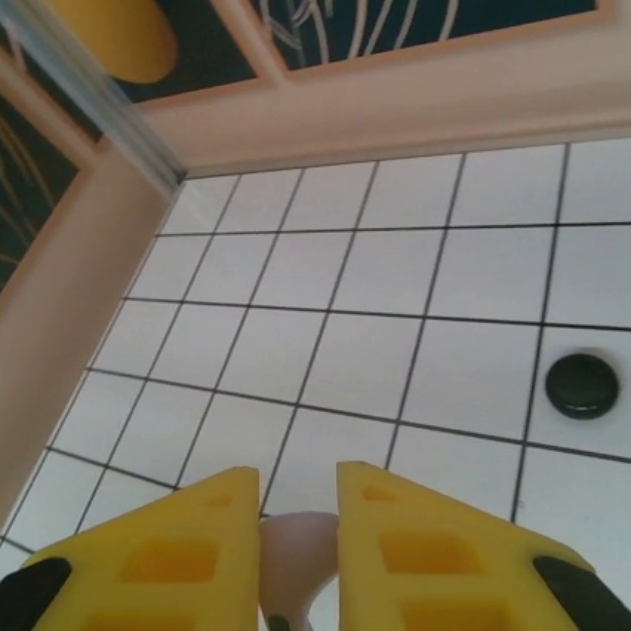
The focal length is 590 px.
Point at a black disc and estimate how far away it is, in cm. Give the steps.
Pixel: (582, 385)
Endpoints: (567, 416), (597, 355)
Size in pixels = √((597 - 567)² + (416 - 355)²) = 68 px
Actual size ≈ 5.0 cm
Depth = focal length × actual size / size in pixels = 590 × 5.0 / 68 = 43.4 cm
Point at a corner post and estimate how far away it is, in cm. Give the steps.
Pixel: (49, 46)
Endpoints: (35, 61), (68, 30)
Size in pixels = √((68 - 35)² + (61 - 30)²) = 45 px
Actual size ≈ 5.7 cm
Depth = focal length × actual size / size in pixels = 590 × 5.7 / 45 = 74.7 cm
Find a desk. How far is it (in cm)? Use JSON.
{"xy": [464, 274], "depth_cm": 53.2}
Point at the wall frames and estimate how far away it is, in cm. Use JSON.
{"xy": [508, 67], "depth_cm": 55.2}
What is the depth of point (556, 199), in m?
0.53
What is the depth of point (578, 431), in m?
0.41
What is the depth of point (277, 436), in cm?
53.1
